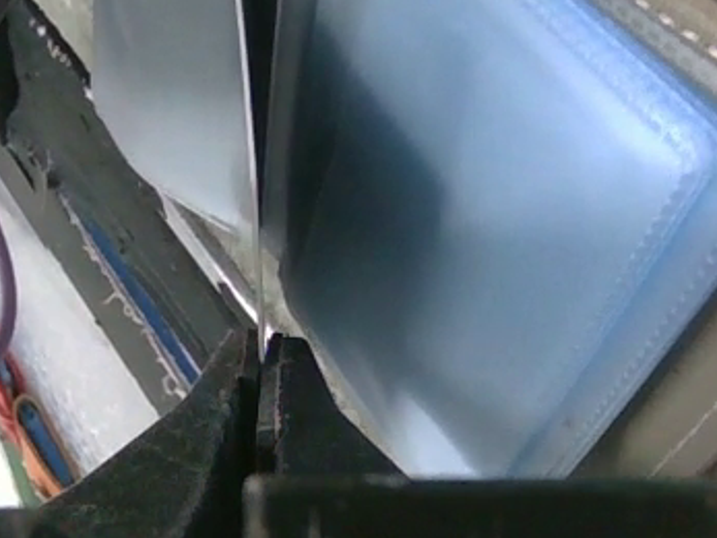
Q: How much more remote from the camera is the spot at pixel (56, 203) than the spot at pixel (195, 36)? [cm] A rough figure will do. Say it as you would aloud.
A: sixteen centimetres
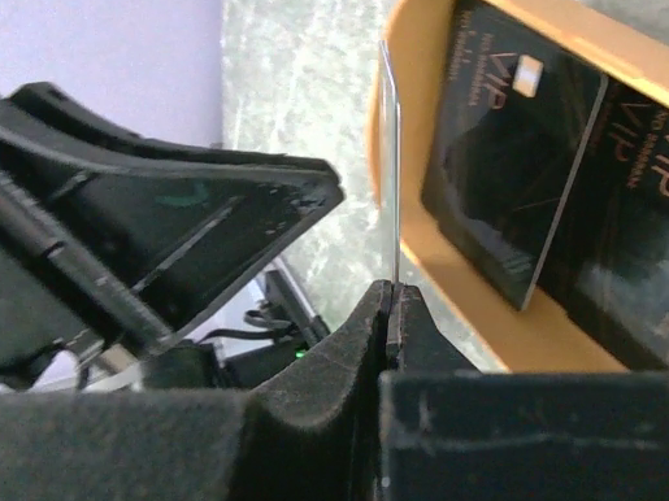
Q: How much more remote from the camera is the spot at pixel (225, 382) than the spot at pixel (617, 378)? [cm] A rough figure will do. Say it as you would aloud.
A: forty centimetres
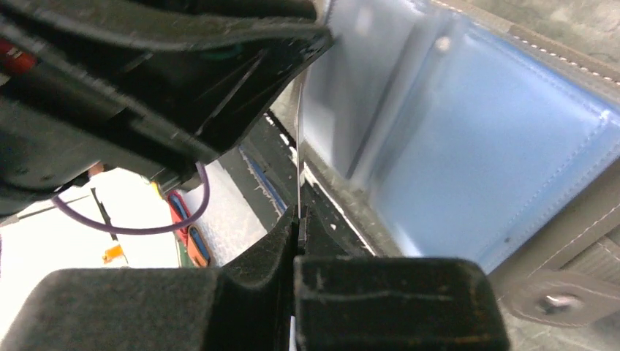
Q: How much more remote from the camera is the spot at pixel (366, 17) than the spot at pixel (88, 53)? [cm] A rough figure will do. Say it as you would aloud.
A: five centimetres
